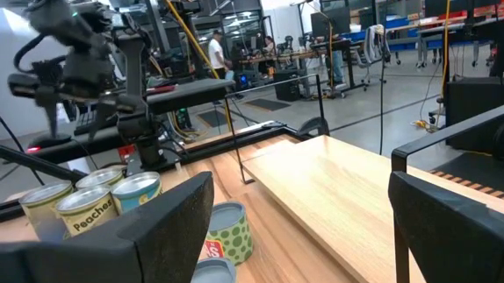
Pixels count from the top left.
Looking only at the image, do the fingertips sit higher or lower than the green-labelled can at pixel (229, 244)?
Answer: Higher.
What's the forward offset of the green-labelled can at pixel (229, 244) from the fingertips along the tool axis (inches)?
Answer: 7.0 in.
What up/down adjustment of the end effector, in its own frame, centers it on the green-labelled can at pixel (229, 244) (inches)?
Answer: 7.5 in down.
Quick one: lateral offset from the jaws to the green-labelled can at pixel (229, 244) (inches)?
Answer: 2.8 in to the left.
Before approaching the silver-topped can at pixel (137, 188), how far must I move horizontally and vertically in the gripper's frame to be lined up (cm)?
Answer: 20.7 cm to the left / 15.6 cm down.
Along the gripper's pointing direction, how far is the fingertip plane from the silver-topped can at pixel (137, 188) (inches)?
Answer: 9.6 in.
